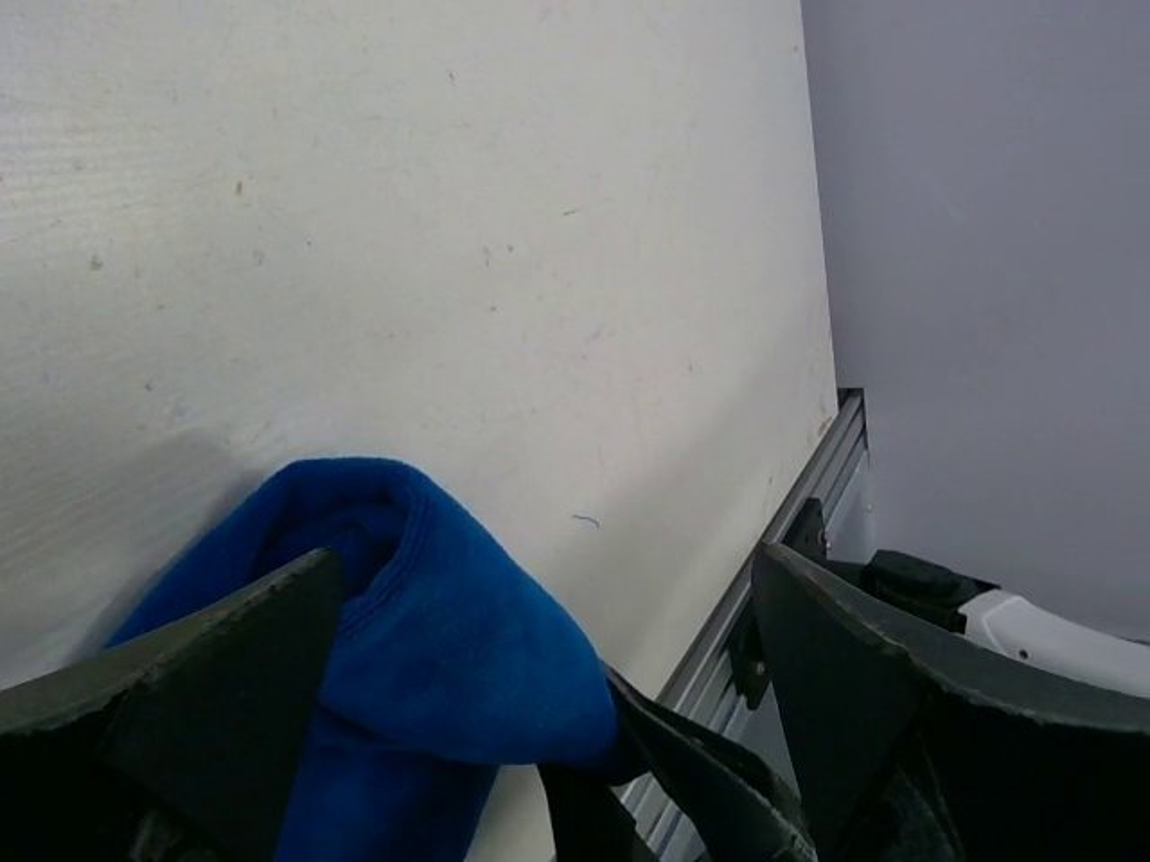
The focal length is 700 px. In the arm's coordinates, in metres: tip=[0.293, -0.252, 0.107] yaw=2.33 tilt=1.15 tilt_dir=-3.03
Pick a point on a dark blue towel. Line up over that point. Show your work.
Dark blue towel: at (405, 602)
Spot straight below the gripper: (331, 519)
Gap right in the picture ≈ 0.000 m
Gap up in the picture ≈ -0.018 m
Picture right, in the arm's axes = (cos(yaw), sin(yaw)) = (cos(2.33), sin(2.33)) = (-0.688, 0.725)
Picture up, in the arm's axes = (-sin(yaw), cos(yaw)) = (-0.725, -0.688)
Move = gap right * picture right + gap up * picture up = 0.000 * (-0.688, 0.725) + (-0.018) * (-0.725, -0.688) = (0.013, 0.012) m
Target = tip + move = (0.293, -0.252) + (0.013, 0.012) = (0.306, -0.240) m
Distance to move = sqrt(0.013^2 + 0.012^2) = 0.018 m
Already lined up (within 0.02 m)? 0.018 < 0.02, so yes
